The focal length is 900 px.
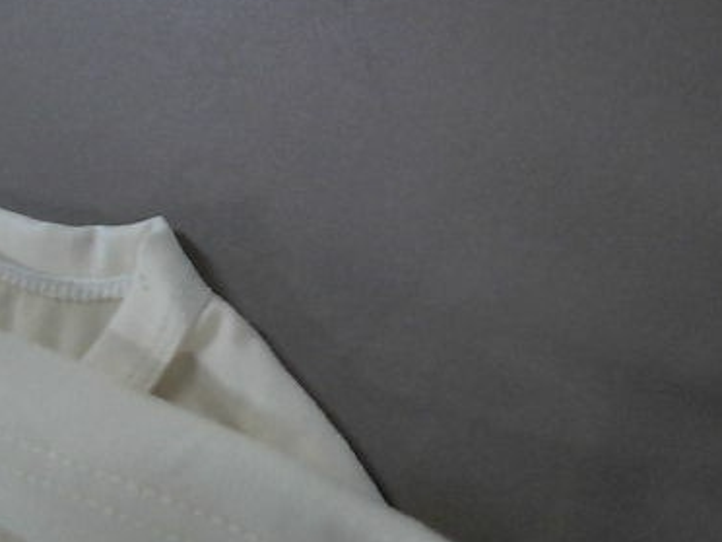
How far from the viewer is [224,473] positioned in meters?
0.17

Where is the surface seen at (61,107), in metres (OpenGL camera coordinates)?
(-0.069, 0.038, -0.207)

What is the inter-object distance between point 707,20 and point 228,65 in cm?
9.8

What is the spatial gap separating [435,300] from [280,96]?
0.182 feet

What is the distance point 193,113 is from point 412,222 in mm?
56

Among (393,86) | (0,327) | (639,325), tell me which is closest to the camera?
(639,325)

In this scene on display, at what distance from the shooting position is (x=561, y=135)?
0.558 feet

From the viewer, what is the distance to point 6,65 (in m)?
0.21

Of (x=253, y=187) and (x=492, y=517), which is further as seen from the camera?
(x=253, y=187)

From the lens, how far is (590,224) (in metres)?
0.17

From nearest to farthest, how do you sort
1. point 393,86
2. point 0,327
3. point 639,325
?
point 639,325 < point 393,86 < point 0,327

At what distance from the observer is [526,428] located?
0.546 feet

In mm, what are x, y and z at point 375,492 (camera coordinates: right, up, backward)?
(3, -42, -172)

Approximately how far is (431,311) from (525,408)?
25 mm

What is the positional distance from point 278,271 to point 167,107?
4.6 cm

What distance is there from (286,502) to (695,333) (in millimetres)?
80

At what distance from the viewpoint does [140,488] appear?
0.579 ft

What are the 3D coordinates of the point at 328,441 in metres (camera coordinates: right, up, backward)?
(-0.006, -0.033, -0.175)

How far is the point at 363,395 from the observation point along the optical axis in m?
0.18

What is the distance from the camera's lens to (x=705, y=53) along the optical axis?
163mm

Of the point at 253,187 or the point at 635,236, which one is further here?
the point at 253,187

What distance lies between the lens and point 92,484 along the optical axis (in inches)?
7.10

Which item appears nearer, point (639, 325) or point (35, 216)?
point (639, 325)
